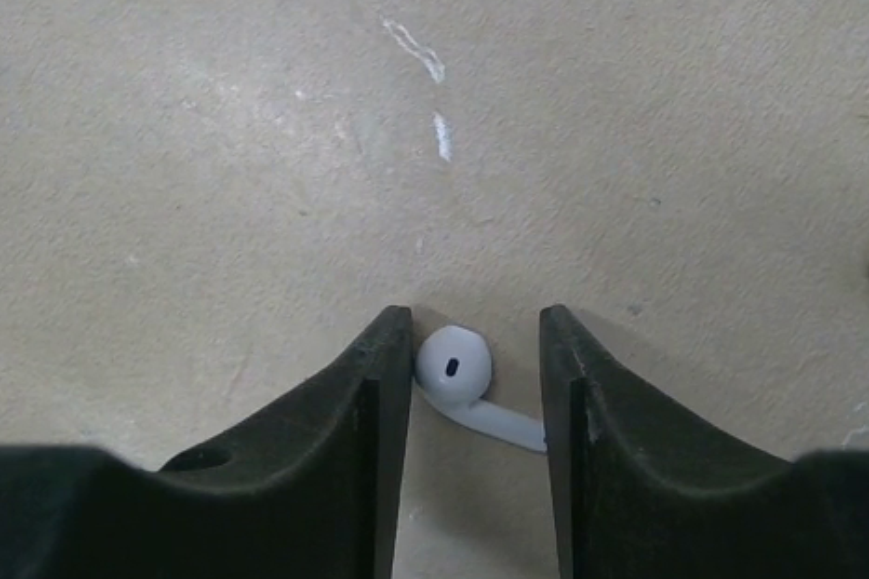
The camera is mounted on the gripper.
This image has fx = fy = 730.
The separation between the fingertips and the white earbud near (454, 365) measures 1.0cm.
